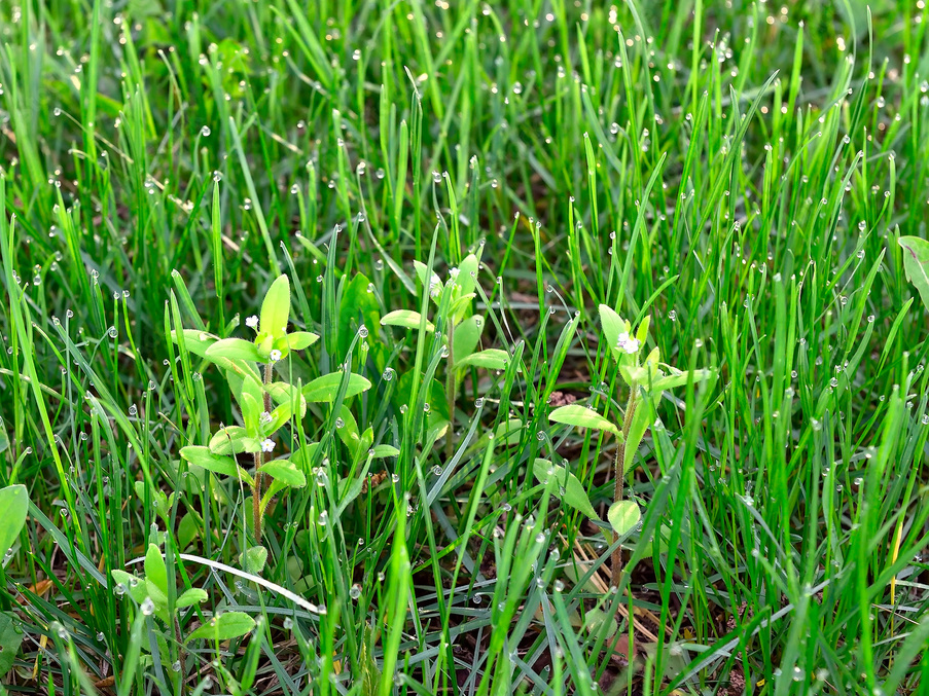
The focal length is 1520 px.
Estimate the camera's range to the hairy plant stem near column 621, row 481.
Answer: Somewhere near 39.5 cm.
